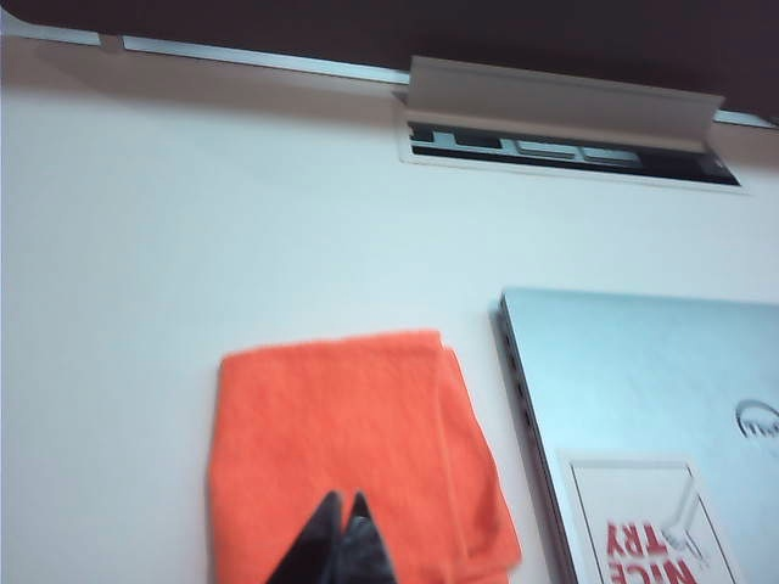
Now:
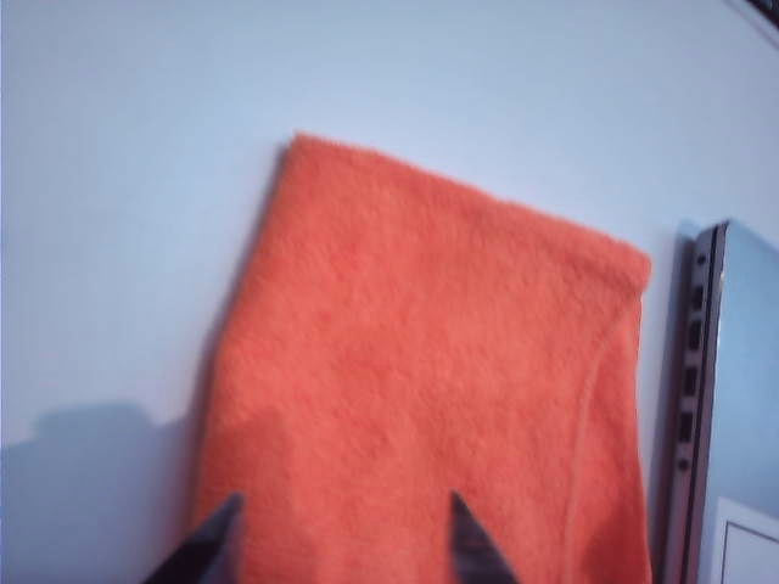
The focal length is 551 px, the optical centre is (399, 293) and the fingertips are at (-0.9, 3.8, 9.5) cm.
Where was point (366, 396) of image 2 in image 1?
[294, 468]
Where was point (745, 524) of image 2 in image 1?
[588, 461]
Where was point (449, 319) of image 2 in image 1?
[332, 412]
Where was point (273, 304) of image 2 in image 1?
[229, 441]
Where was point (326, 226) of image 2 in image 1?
[246, 393]
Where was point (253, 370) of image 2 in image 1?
[226, 475]
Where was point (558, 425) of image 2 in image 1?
[424, 446]
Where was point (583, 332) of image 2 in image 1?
[418, 387]
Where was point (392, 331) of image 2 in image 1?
[300, 430]
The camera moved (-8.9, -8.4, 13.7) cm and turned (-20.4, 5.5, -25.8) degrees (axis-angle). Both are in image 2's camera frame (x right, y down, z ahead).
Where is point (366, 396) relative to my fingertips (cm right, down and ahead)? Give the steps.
In image 1: (294, 468)
Lens distortion: small
Corrected for the turn = (294, 468) rotated by (20.4, -5.5, 25.8) degrees = (221, 200)
Parallax in y = 200 - 396 = -196 px
Pixels from centre = 200 - 293 = -93 px
Depth = (focal length * move down - pixels from centre * move ahead) / parallax = (551 * (-8.4) - (-93) * 13.7) / (-196) = (-4628.4 - (-1274.1)) / (-196) = -3354.3 / (-196) = 17.1 cm
Right of the camera = (x - centre x) * depth / focal length = (366 - 399) * 17.1 / 551 = -1.0 cm
Down from the camera = (y - centre y) * depth / focal length = (396 - 293) * 17.1 / 551 = 3.2 cm
Offset = (right, down, depth) - fingertips = (-1.0, 3.2, 17.1) - (-0.9, 3.8, 9.5) = (-0.1, -0.6, 7.6) cm
Is that point where the fingertips would close? no
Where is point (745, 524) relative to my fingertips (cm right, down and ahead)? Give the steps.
In image 1: (588, 461)
Lens distortion: small
Corrected for the turn = (588, 461) rotated by (20.4, -5.5, 25.8) degrees = (480, 313)
Parallax in x = 480 - 745 = -265 px
Pixels from centre = 480 - 399 = 81 px
Depth = (focal length * move right - pixels from centre * move ahead) / parallax = (551 * (-8.9) - 81 * 13.7) / (-265) = (-4903.9 - 1109.7) / (-265) = -6013.6 / (-265) = 22.7 cm
Right of the camera = (x - centre x) * depth / focal length = (745 - 399) * 22.7 / 551 = 14.3 cm
Down from the camera = (y - centre y) * depth / focal length = (524 - 293) * 22.7 / 551 = 9.5 cm
Offset = (right, down, depth) - fingertips = (14.3, 9.5, 22.7) - (-0.9, 3.8, 9.5) = (15.2, 5.7, 13.2) cm
Is that point where the fingertips would close? no
